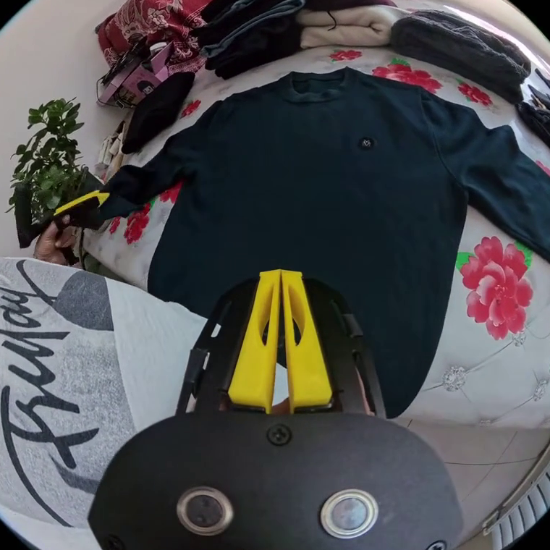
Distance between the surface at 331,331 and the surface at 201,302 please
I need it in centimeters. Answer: 31.4
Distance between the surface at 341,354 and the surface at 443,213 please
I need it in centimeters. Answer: 28.6
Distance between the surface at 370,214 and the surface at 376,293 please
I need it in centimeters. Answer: 11.1
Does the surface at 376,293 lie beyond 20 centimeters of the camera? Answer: yes
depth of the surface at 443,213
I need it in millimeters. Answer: 221
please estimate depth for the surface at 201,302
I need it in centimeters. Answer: 35.0
